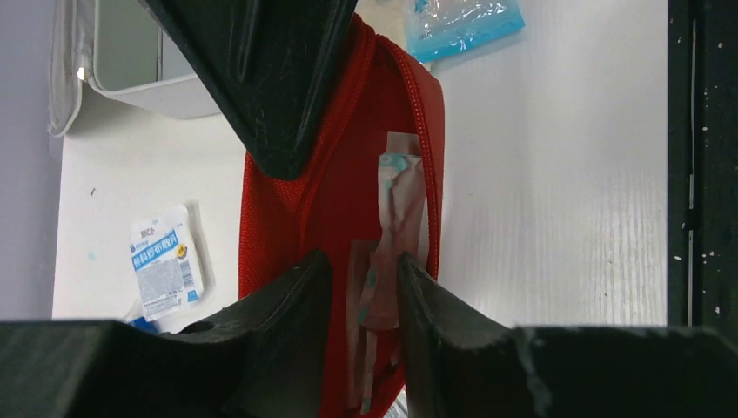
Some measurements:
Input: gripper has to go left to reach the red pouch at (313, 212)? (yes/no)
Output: Yes
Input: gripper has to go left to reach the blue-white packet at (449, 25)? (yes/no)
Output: No
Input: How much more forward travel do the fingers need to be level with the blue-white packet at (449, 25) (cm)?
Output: Approx. 24.1cm
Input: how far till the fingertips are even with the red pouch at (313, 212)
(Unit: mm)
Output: Approx. 6mm
